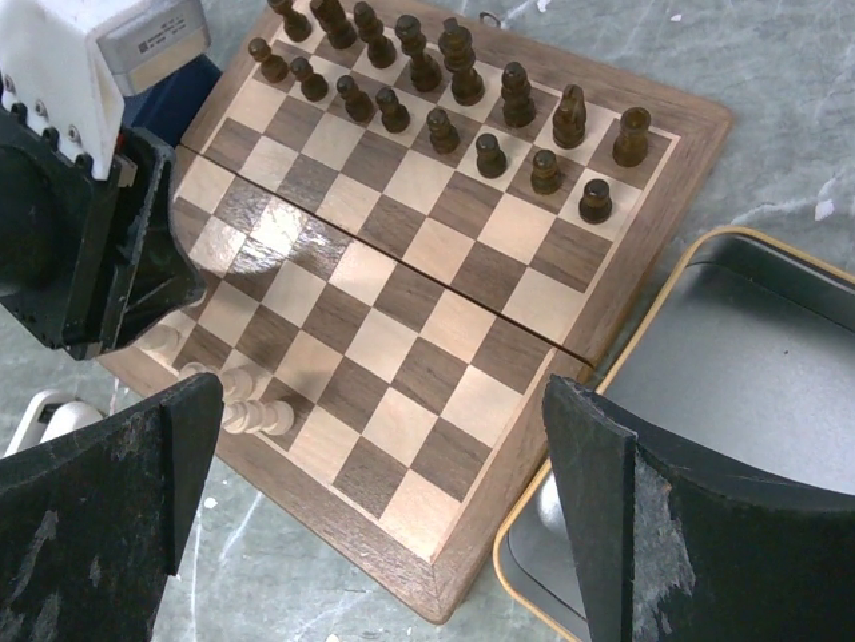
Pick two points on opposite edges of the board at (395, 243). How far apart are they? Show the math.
Real size: about 28.5 cm
Edges: (257, 485), (515, 35)
Apparent size = sqrt((515 - 257)^2 + (485 - 35)^2) = 519 px
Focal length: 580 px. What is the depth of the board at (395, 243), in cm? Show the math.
Depth = focal length * real size / apparent size = 580 * 28.5 / 519 = 31.8 cm
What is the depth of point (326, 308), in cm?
31.9
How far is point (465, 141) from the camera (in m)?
0.32
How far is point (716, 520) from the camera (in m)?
0.07
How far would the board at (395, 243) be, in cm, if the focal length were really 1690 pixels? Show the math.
Depth = focal length * real size / apparent size = 1690 * 28.5 / 519 = 92.8 cm
